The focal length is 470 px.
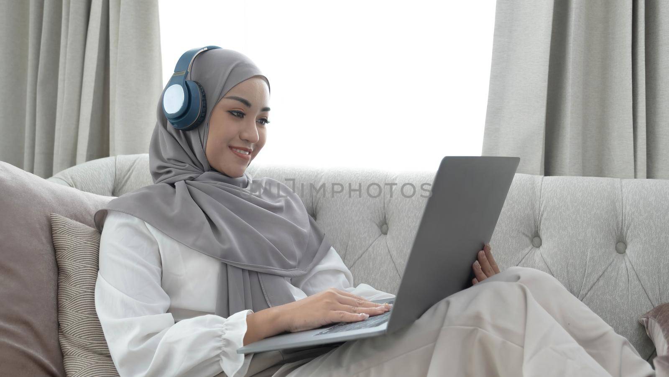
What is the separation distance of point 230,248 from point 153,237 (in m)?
0.17

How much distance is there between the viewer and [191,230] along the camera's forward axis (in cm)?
111

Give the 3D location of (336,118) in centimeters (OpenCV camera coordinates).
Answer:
(1, -30, 199)

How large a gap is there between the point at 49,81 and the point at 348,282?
5.70 feet

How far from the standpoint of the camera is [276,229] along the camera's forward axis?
127 centimetres

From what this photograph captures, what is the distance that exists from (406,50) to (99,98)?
1373mm

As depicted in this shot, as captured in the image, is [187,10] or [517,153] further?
[187,10]

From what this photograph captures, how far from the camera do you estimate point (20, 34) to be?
7.30 ft

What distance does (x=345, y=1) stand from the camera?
197 cm

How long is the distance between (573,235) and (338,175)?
2.32 feet

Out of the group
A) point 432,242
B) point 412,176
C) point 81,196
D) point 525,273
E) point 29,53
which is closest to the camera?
point 432,242

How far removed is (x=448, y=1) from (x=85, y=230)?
4.90 ft

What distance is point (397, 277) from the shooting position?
140cm

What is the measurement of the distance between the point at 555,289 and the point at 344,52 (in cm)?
136

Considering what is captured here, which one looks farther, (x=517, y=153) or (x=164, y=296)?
(x=517, y=153)

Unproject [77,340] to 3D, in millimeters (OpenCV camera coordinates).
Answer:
(-530, 313, 972)

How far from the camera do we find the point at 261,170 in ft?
5.25

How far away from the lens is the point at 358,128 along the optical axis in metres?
1.96

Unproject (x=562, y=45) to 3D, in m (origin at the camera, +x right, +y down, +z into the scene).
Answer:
(0.79, -0.50, 1.64)

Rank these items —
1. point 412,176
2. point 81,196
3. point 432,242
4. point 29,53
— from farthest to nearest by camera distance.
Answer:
point 29,53
point 412,176
point 81,196
point 432,242

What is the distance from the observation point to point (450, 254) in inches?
36.1

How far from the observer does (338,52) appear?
6.52ft

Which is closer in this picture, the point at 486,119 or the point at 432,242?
the point at 432,242
